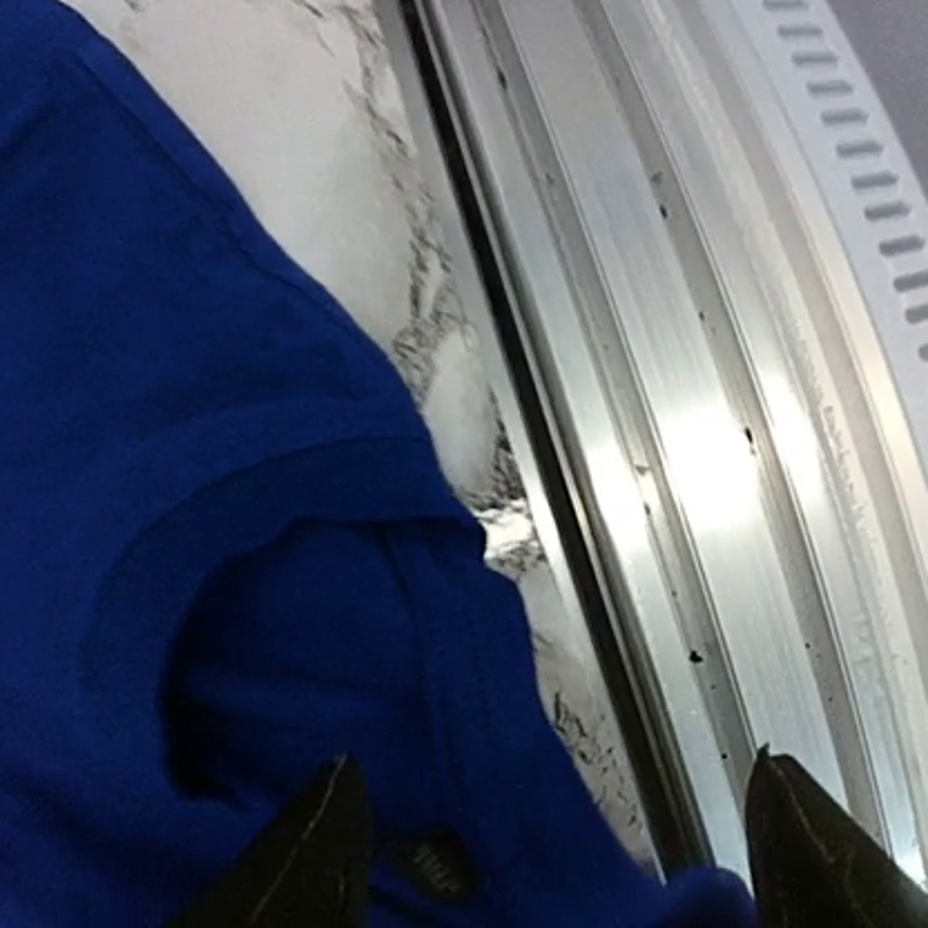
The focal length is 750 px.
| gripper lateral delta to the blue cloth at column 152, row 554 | Left by 8.1 cm |
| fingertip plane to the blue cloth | 4.7 cm |
